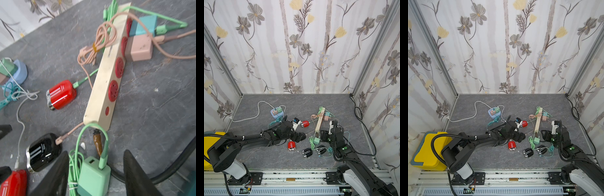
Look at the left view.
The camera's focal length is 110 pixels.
Question: How would you describe where the green charger seen at (92,176) is, relative to the fingers, on all three gripper axes?
Answer: 0 centimetres left / 8 centimetres down / 3 centimetres forward

